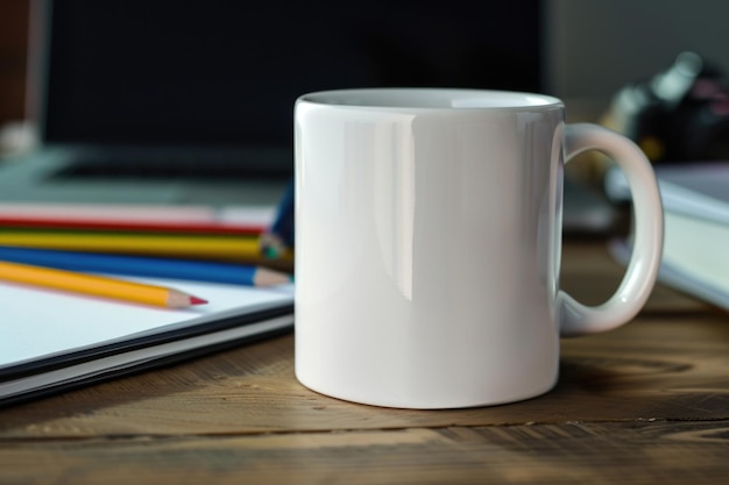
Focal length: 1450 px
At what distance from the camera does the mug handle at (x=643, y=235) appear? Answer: 18 inches
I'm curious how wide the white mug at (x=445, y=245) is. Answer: 4 inches
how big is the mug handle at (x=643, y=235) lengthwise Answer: 2 inches
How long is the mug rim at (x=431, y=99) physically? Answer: 3 inches
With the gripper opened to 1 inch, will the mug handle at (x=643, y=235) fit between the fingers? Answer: no
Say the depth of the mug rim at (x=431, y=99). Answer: 19 inches
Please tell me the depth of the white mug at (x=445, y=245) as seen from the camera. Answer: 16 inches
